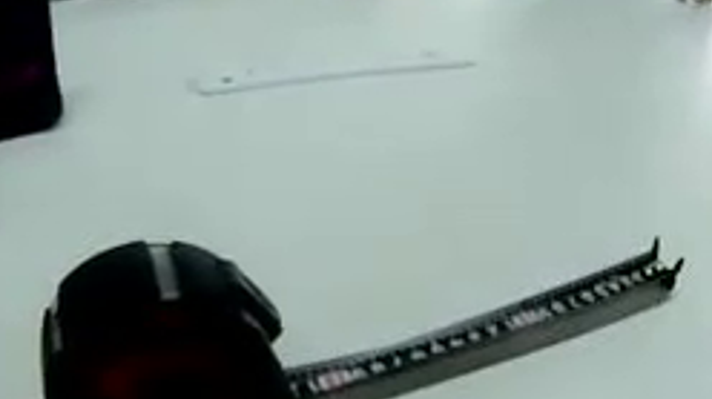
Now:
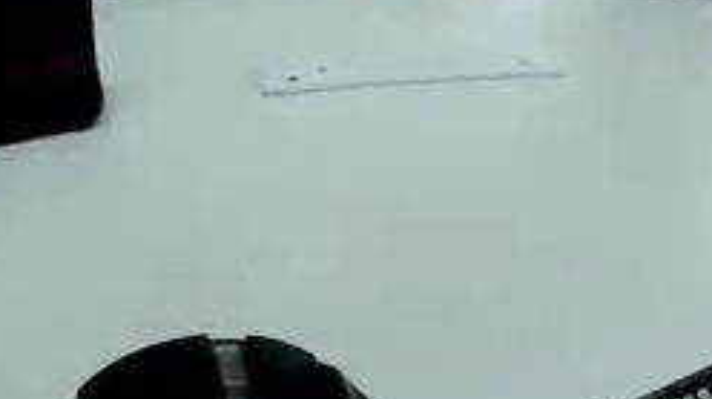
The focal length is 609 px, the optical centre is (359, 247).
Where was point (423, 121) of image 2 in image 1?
[339, 110]
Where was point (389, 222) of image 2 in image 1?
[302, 190]
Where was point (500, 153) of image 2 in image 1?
[404, 132]
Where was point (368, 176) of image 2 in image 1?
[288, 155]
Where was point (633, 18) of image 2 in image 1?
[551, 10]
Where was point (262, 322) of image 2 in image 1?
hidden
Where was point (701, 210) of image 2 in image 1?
[583, 171]
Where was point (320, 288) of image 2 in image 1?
[244, 241]
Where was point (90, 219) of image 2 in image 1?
[58, 200]
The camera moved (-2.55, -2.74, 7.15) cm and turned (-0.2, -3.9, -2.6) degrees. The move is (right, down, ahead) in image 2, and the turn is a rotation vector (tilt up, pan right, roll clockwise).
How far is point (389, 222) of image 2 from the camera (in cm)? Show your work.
In image 1: (302, 190)
Lens distortion: small
With the camera's turn undone = (302, 190) rotated by (0.2, 3.9, 2.6) degrees = (346, 187)
Parallax in x = 346 − 389 = -43 px
Pixels from centre = 346 − 359 = -13 px
Depth = (focal length × move right − pixels from centre × move ahead) / parallax = (609 × (-2.55) − (-13) × 7.15) / (-43) = (-1552.95 − (-92.95)) / (-43) = -1460 / (-43) = 34.0 cm
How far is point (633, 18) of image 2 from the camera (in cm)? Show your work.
In image 1: (551, 10)
Lens distortion: too large to triangulate
Depth by eye ≈ 84.7 cm
